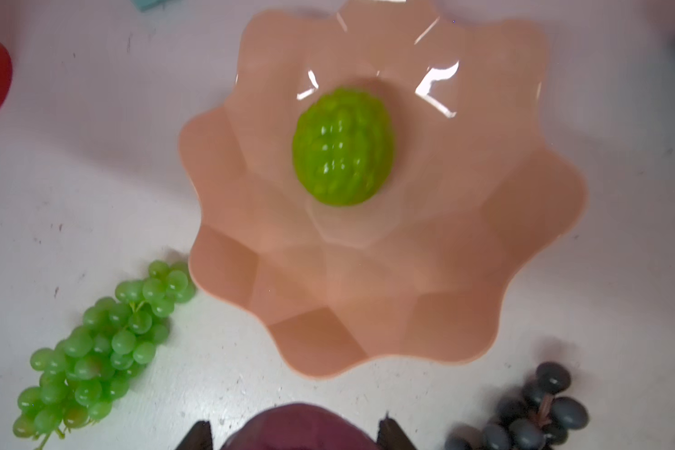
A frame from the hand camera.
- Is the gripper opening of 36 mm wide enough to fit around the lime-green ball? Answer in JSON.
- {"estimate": false}
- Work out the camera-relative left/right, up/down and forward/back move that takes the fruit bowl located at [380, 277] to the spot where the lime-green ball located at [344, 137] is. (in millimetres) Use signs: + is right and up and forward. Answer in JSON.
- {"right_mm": -34, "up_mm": 85, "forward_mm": -42}
